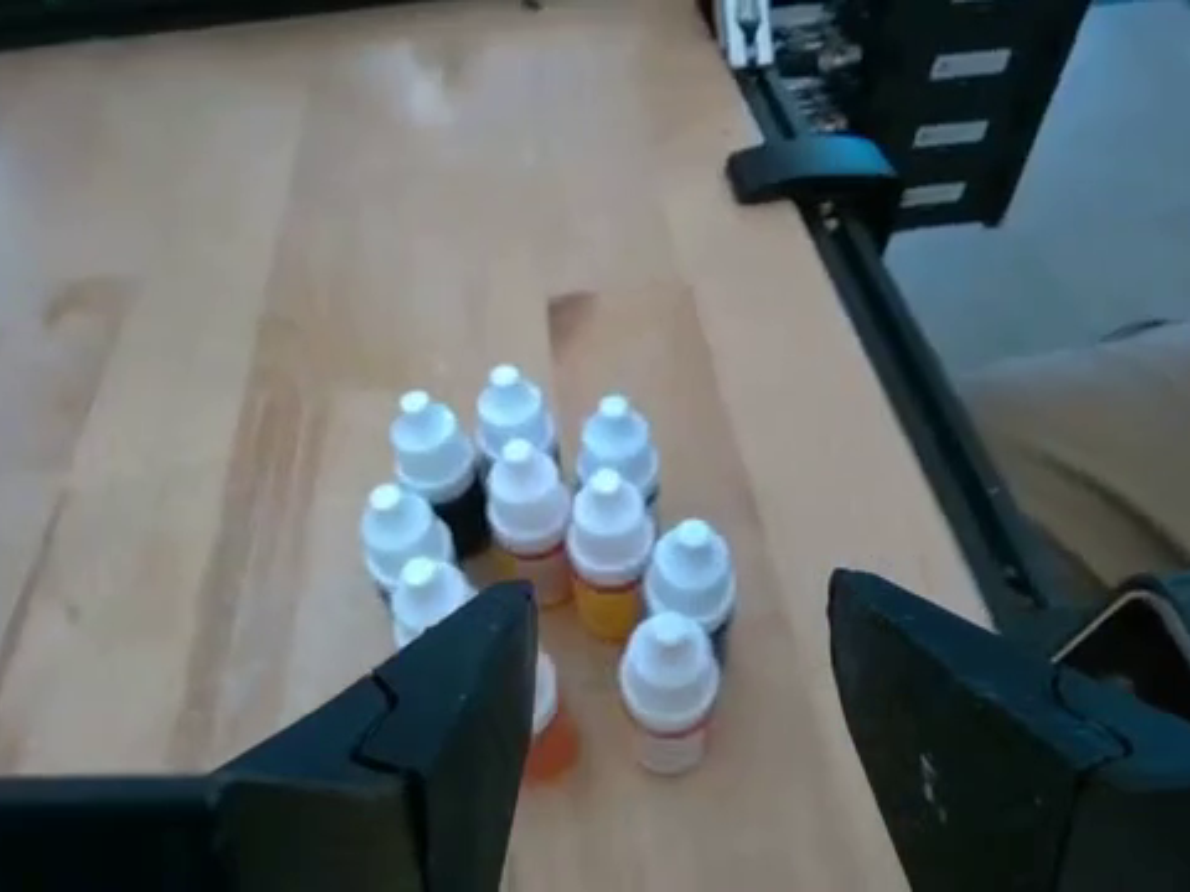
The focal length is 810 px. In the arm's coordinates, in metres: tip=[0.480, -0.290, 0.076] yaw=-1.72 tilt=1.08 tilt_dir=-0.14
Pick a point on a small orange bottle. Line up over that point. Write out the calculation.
Small orange bottle: at (556, 742)
Going straight down, the gripper lands at: (666, 716)
Error right in the image ≈ -0.021 m
Error up in the image ≈ 0.004 m
Image right, in the arm's axes = (cos(yaw), sin(yaw)) = (cos(-1.72), sin(-1.72)) = (-0.149, -0.989)
Image up, in the arm's axes = (-sin(yaw), cos(yaw)) = (0.989, -0.149)
Move = error right · image right + error up · image up = -0.021 · (-0.149, -0.989) + 0.004 · (0.989, -0.149) = (0.007, 0.020) m
Goal = tip + move = (0.480, -0.290) + (0.007, 0.020) = (0.487, -0.270) m
Length of the move = √(0.007² + 0.020²) = 0.021 m
Lined up before moving (within 0.02 m)? 0.021 ≥ 0.02, so no
